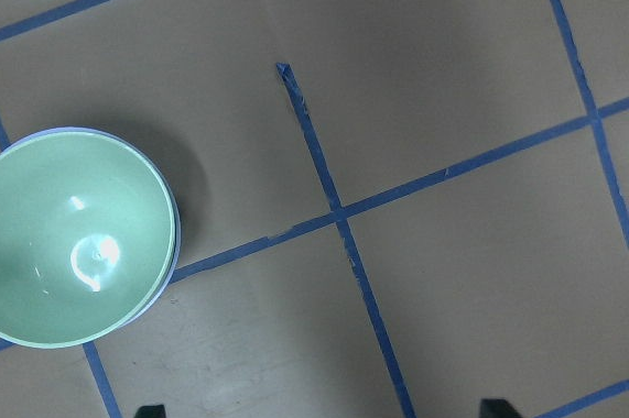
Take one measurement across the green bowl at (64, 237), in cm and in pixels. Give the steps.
Actual size ≈ 14.6 cm
Opposite edges: (15, 144), (108, 331)
Size in pixels = sqrt((108 - 15)^2 + (331 - 144)^2) = 209 px
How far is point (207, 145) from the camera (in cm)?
43.2
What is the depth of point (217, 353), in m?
0.443
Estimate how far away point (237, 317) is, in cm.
44.2
